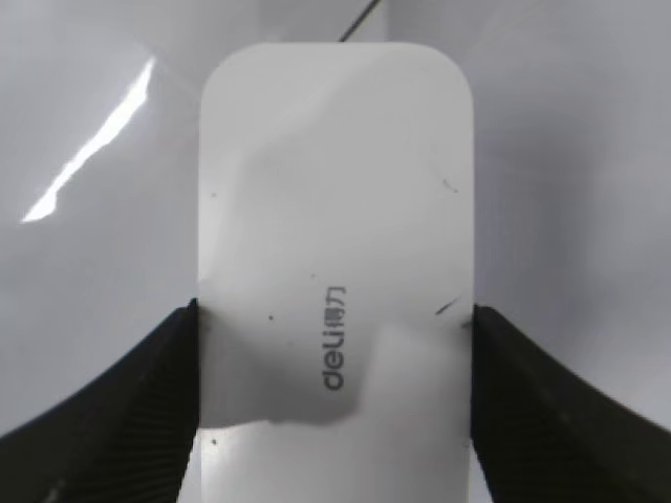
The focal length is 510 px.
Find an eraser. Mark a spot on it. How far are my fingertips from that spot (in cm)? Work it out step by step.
Where the fingertips would meet: pixel (333, 340), depth ≈ 12.1 cm
Eraser: pixel (332, 190), depth ≈ 11.2 cm
Ahead = object depth - fingertip depth = 11.2 - 12.1 = -0.9 cm
Right of the fingertips ≈ 0.0 cm
Down from the fingertips ≈ -3.5 cm
Distance = √(ahead² + right² + down²) = √((-0.9)² + 0.0² + (-3.5)²) = 3.6 cm
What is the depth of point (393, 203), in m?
0.112
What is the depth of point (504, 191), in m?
0.209
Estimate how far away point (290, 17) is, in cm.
21.3
